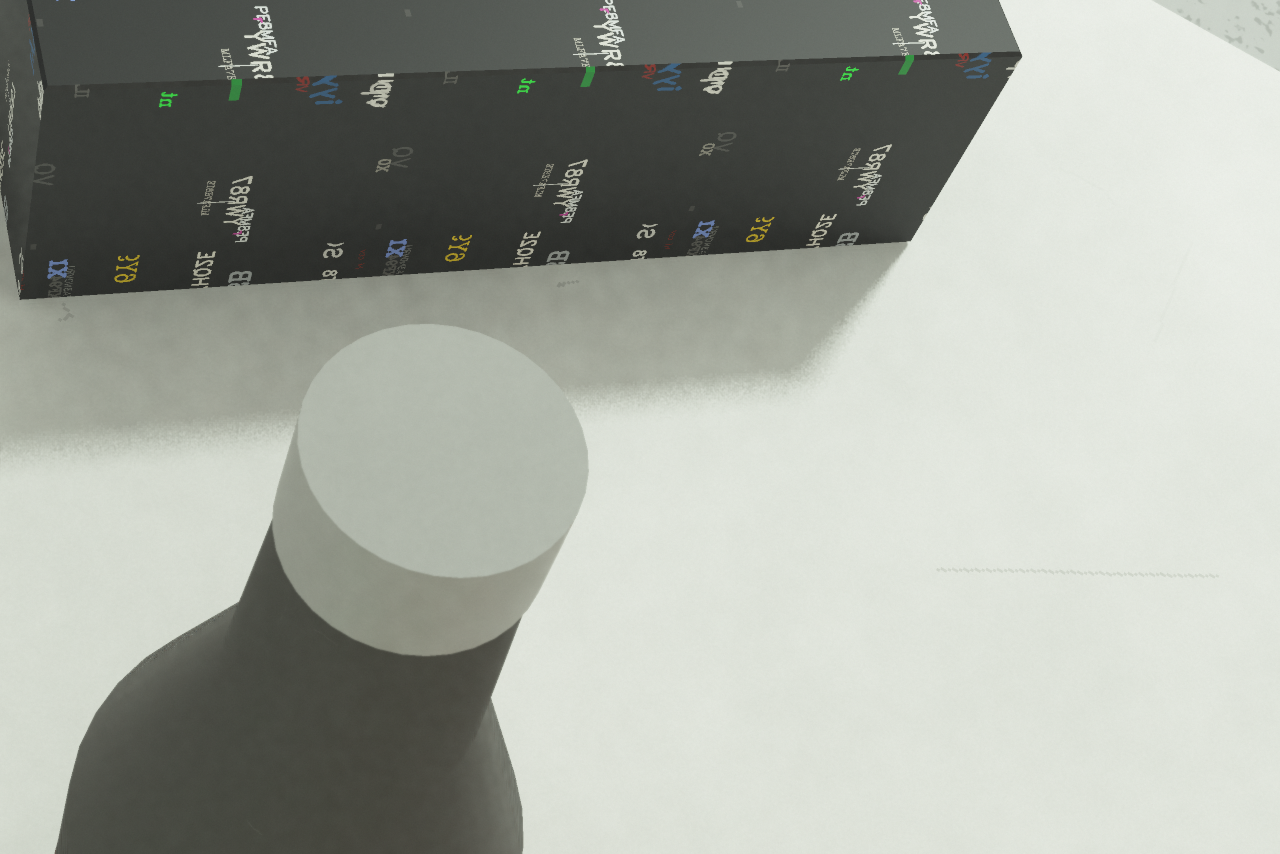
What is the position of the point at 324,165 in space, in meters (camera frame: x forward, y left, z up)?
(0.508, 0.064, 0.053)

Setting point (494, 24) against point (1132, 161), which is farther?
point (1132, 161)

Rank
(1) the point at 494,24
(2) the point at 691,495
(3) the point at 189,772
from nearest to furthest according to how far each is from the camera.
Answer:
(3) the point at 189,772 → (1) the point at 494,24 → (2) the point at 691,495

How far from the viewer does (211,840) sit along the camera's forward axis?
29.7cm

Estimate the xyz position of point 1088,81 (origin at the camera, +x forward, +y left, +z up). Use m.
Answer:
(0.642, -0.115, 0.088)

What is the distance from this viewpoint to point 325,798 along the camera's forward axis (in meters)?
0.29

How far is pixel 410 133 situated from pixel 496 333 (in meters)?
0.06

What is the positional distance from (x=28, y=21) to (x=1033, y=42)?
0.28m

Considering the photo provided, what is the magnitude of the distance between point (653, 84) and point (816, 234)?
3.22 inches

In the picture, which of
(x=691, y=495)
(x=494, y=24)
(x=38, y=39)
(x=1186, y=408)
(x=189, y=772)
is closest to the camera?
(x=189, y=772)

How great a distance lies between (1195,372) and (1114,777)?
0.376 ft

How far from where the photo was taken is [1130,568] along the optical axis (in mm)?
563

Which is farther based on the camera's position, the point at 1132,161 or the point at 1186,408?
the point at 1132,161

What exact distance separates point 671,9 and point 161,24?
106mm

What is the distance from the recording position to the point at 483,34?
501 mm

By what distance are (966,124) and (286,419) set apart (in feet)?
0.54

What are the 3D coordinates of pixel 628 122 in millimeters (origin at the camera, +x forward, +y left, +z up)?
(523, 2, 63)

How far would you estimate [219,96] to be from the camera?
480mm

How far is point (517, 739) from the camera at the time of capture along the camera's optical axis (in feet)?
1.64

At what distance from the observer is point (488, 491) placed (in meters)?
0.25

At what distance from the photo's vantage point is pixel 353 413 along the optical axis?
253mm

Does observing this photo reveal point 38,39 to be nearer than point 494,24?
Yes

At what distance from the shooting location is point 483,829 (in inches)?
12.22
